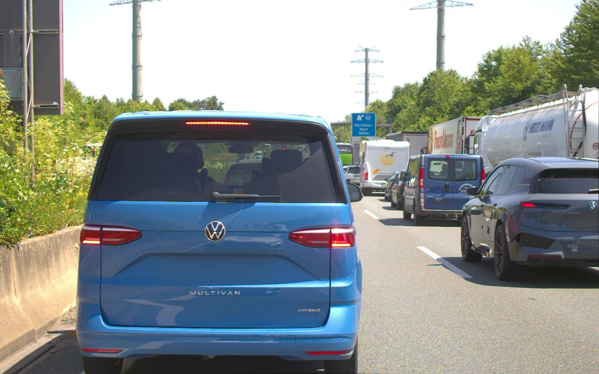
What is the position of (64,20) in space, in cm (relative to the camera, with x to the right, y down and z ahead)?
(-296, -206, 1355)

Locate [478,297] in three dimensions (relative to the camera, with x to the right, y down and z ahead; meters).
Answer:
(2.13, 1.34, 12.61)

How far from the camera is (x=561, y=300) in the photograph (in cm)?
1267

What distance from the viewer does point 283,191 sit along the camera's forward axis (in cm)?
672

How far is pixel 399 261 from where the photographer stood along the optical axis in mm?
17296

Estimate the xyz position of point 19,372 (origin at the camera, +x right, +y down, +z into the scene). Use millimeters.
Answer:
(-2118, 1437, 8143)

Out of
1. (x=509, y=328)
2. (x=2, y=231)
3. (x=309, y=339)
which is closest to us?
(x=309, y=339)

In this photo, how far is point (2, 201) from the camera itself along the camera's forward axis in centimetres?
910

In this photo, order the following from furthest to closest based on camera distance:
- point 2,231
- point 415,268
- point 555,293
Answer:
point 415,268, point 555,293, point 2,231

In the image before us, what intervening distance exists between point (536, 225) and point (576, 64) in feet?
208

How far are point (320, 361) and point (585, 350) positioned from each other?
324 centimetres

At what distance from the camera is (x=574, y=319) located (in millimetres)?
10957

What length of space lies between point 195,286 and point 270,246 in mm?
526

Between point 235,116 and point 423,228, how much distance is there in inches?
802

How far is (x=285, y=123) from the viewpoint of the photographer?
6.65 m

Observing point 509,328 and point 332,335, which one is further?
point 509,328

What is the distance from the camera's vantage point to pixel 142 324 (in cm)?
667

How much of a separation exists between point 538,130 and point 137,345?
1093 inches

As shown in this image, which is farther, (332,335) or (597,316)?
(597,316)

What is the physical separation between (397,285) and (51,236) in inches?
191

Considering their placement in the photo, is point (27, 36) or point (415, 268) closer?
point (27, 36)

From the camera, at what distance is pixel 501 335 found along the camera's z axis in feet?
31.8

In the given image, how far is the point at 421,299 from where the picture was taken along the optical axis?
12.4 metres
